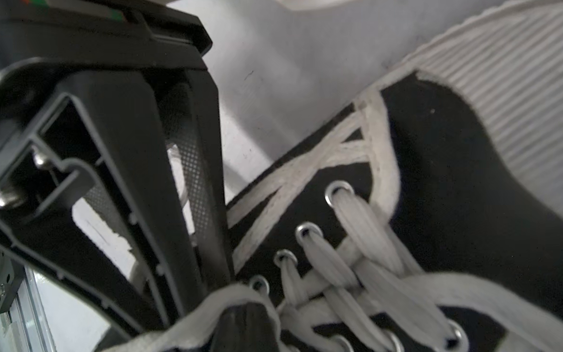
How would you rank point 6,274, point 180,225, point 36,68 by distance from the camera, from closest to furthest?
point 36,68
point 180,225
point 6,274

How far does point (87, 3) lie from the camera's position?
69 millimetres

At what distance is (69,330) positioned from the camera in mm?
266

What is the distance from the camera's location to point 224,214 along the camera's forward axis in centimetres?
10.7

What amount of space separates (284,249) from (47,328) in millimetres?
305

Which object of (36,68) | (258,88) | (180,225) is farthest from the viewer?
(258,88)

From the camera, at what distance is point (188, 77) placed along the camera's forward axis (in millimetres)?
97

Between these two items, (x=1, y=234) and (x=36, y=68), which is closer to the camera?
(x=36, y=68)

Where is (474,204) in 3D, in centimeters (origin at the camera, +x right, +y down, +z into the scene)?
(4.9, 0.6, 8.9)

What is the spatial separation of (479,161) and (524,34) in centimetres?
3.0

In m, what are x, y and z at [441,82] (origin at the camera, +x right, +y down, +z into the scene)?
(0.043, -0.024, 0.091)

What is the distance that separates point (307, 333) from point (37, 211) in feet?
0.28

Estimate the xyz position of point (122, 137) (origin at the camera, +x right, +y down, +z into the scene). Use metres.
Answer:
(-0.035, -0.008, 0.066)

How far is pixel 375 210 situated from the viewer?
0.10 metres

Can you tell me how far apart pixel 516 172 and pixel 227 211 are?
83 mm

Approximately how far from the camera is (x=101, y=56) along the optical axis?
0.216 feet

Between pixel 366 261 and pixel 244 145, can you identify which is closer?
pixel 366 261

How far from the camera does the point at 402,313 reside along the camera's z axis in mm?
93

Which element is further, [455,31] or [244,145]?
[244,145]

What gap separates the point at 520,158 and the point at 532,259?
0.073ft

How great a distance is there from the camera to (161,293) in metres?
0.08

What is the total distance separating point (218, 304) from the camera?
86mm

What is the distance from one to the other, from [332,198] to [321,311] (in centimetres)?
3.2
